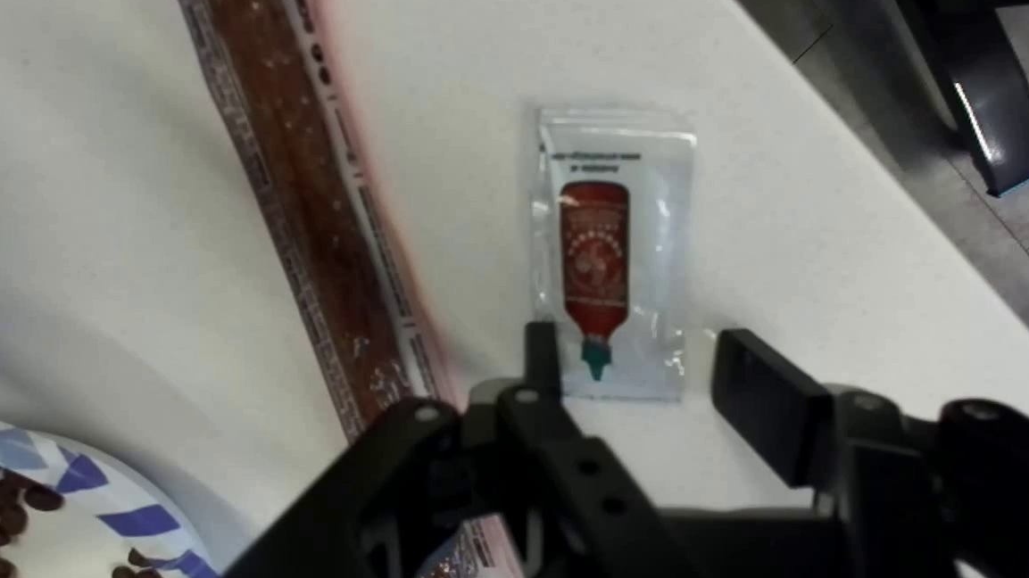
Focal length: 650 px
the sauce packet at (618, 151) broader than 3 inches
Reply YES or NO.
NO
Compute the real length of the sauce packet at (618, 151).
around 7.3 centimeters
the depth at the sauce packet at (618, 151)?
around 14.7 centimeters
